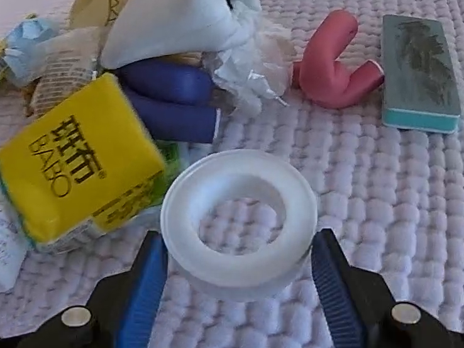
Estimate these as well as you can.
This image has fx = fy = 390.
Looking at the white tape roll at (234, 173), how wide is it? Tell me briefly.
roughly 52 millimeters
between the white tape roll at (234, 173) and the yellow tissue pack at (83, 167) which is further from camera
Tell me briefly.
Probably the yellow tissue pack.
What distance is there between the yellow tissue pack at (83, 167) and the teal box at (419, 88)? Tell me briefly.
Estimated: 184 millimeters.
